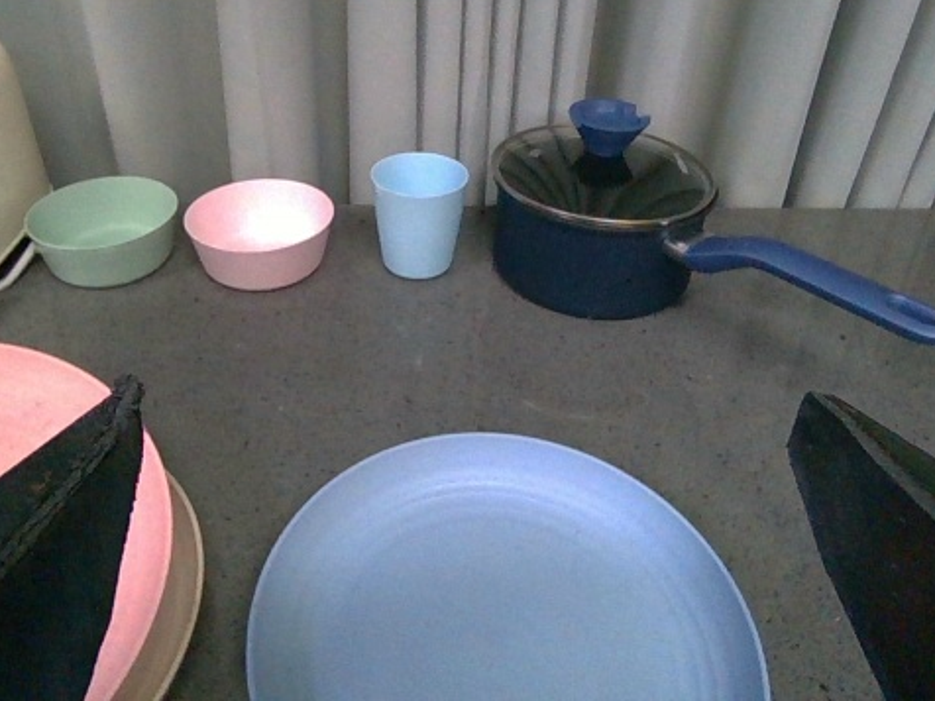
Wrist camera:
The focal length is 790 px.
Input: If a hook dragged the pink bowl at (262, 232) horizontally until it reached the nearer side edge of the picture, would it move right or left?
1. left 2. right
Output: 1.
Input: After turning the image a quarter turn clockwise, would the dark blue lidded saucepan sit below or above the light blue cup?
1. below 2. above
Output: 1.
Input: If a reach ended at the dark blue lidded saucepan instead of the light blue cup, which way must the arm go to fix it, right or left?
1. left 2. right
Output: 1.
